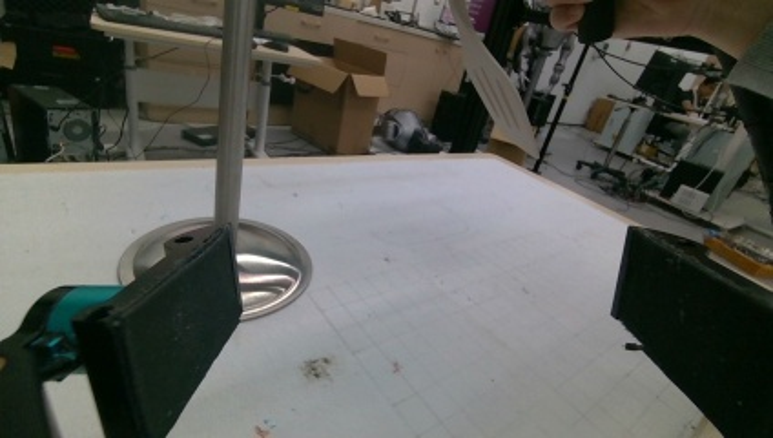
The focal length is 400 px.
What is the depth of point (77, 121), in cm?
140.1
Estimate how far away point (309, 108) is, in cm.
257.7
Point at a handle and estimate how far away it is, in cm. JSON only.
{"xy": [597, 22], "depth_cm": 29.1}
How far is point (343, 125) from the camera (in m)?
2.41
